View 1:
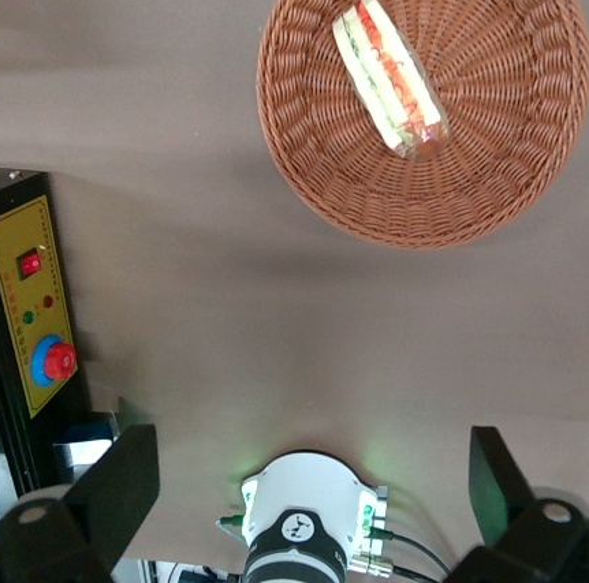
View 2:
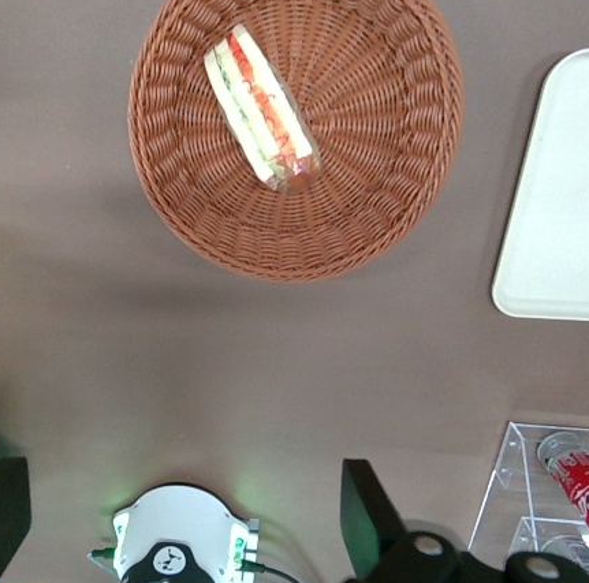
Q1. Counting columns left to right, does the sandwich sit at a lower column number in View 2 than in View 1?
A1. yes

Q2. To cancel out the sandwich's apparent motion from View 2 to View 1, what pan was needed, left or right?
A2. right

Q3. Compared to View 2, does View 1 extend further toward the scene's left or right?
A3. left

